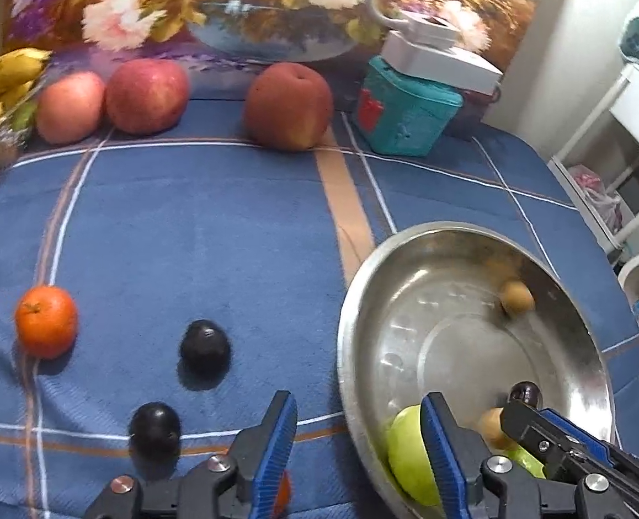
Report the depth value at pixel (159, 183). I need it in m. -> 0.229
Please determine whether pixel (585, 226) is closer to the camera than pixel (80, 218). Return a boolean. -> False
distance from pixel (80, 218) to pixel (390, 494)? I need it in m. -> 0.253
